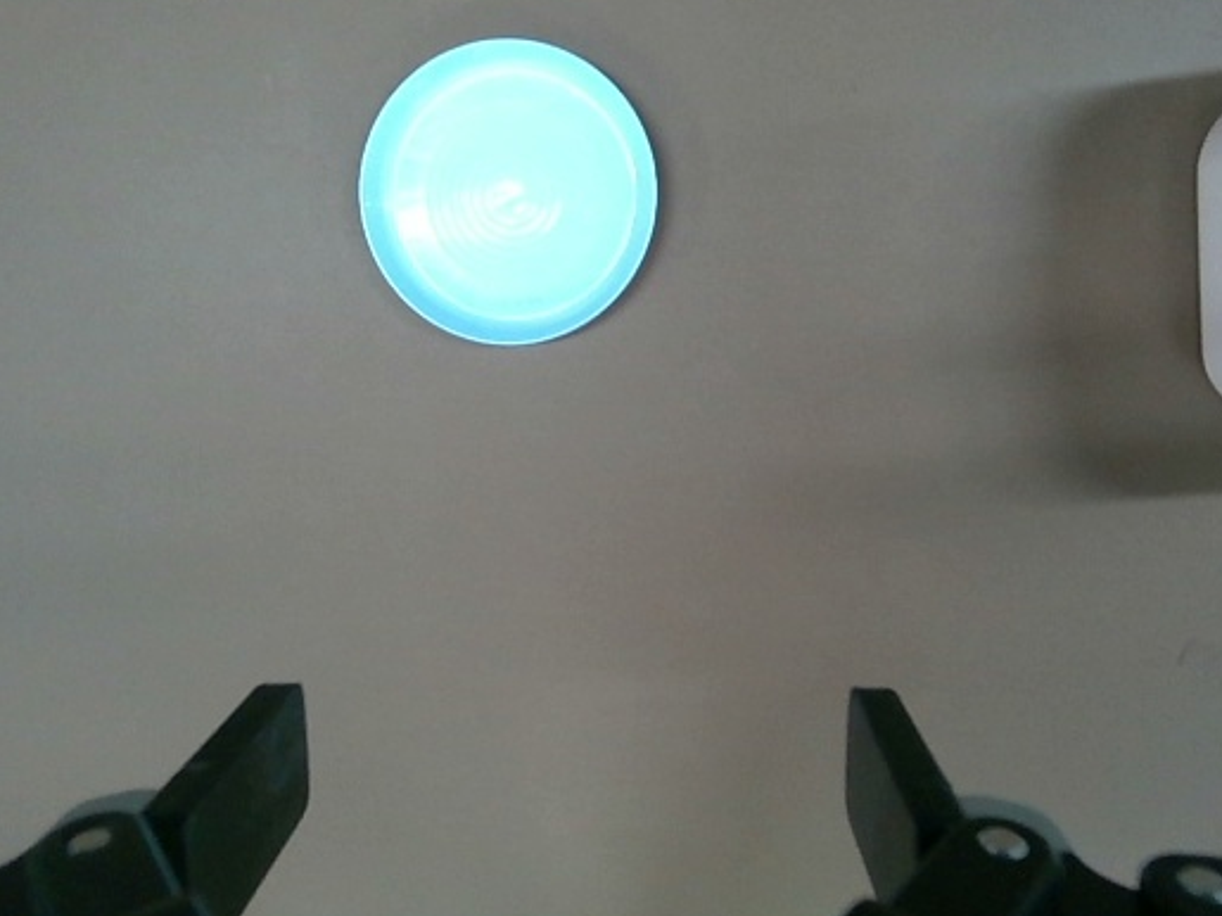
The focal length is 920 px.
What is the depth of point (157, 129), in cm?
58.8
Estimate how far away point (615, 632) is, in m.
0.615
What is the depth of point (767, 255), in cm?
57.8
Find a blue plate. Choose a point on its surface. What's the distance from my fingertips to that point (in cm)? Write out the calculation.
Where the fingertips would meet: at (575, 739), depth ≈ 16.4 cm
Blue plate: at (508, 191), depth ≈ 57.7 cm
Ahead = object depth − fingertip depth = 57.7 − 16.4 = 41.3 cm
Right of the fingertips ≈ -6.8 cm
Down from the fingertips ≈ -18.8 cm
Straight-line distance = √(ahead² + right² + down²) = √(41.3² + (-6.8)² + (-18.8)²) = 45.9 cm
